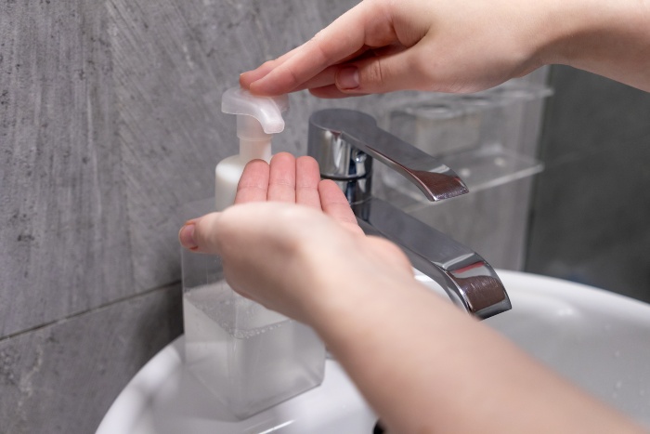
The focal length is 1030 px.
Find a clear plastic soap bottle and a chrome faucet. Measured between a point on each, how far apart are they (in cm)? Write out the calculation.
Clear plastic soap bottle: at (232, 320), depth ≈ 54.9 cm
Chrome faucet: at (385, 220), depth ≈ 56.2 cm
Offset in the image plane ≈ 9.8 cm
Depth offset = 56.2 − 54.9 = 1.3 cm
Straight-line distance = √(offset in the image plane² + depth offset²) = √(9.8² + 1.3²) = 9.9 cm
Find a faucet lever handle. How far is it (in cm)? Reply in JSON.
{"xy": [378, 150], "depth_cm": 54.8}
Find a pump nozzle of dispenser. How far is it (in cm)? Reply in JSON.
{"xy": [249, 136], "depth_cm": 53.4}
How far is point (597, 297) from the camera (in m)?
0.629
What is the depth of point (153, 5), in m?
0.556
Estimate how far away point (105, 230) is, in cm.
58.1
